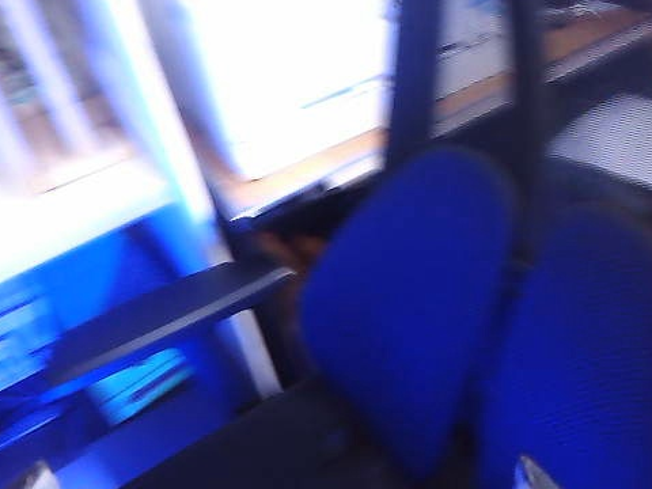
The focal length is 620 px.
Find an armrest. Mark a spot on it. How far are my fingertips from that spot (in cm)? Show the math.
Where the fingertips would meet: pixel (288, 466), depth: about 9.6 cm
Armrest: pixel (143, 326), depth: about 63.2 cm
Ahead = object depth - fingertip depth = 63.2 - 9.6 = 53.6 cm
Right of the fingertips: about -19.8 cm
Down from the fingertips: about 6.5 cm
Distance = sqrt(ahead^2 + right^2 + down^2) = sqrt(53.6^2 + (-19.8)^2 + 6.5^2) = 57.5 cm
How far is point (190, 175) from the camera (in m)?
0.655
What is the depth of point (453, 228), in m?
0.465
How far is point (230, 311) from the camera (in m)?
0.658
